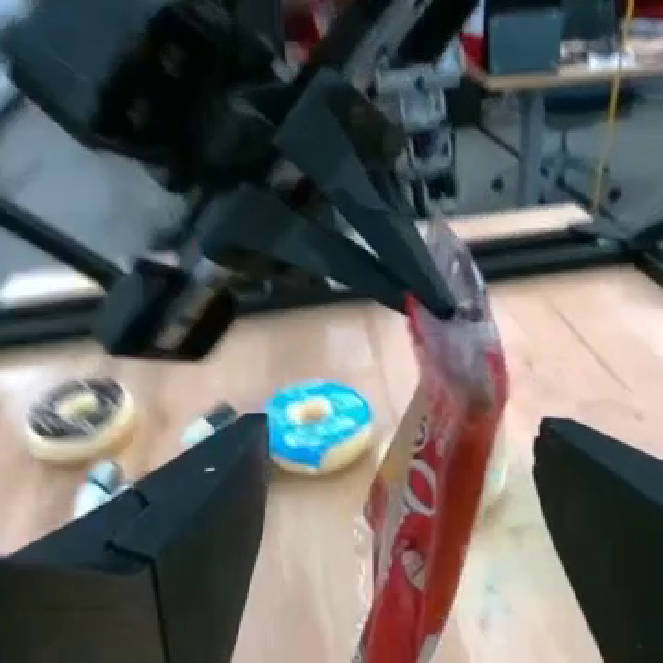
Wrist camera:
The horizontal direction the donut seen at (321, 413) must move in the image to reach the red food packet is right.
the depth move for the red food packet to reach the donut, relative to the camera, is farther
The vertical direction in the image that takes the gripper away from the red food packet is up.
